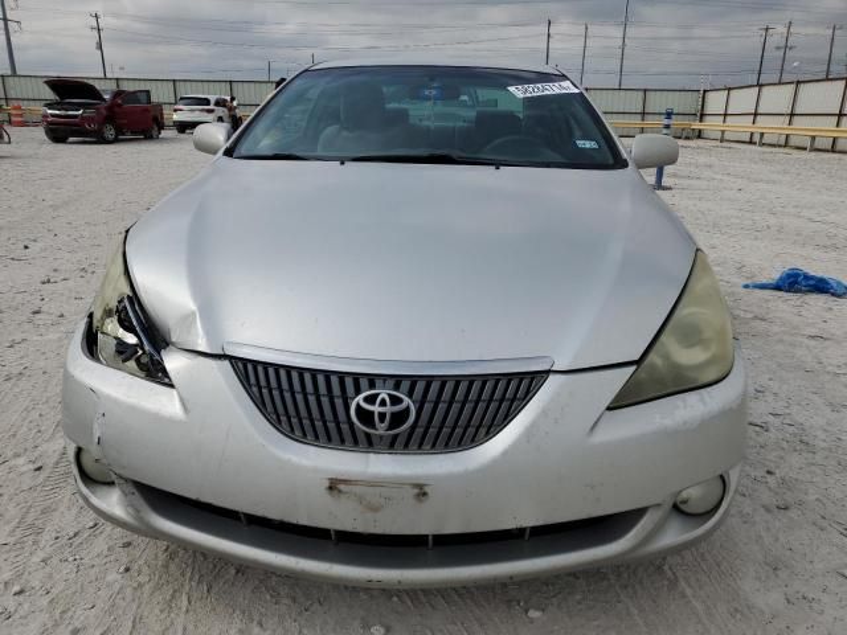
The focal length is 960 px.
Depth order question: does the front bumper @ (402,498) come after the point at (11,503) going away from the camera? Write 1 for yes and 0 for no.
0
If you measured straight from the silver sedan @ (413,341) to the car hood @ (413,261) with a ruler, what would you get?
Approximately 1.1 ft.
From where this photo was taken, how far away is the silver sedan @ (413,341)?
8.0 ft or so.
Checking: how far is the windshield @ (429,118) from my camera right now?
12.3 ft or so.
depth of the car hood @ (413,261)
Roughly 8.8 ft from the viewpoint.
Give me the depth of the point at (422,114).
That's 12.4 ft.
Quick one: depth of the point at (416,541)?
Estimated at 8.0 ft.
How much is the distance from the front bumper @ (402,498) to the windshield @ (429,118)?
Best guess: 6.1 ft.
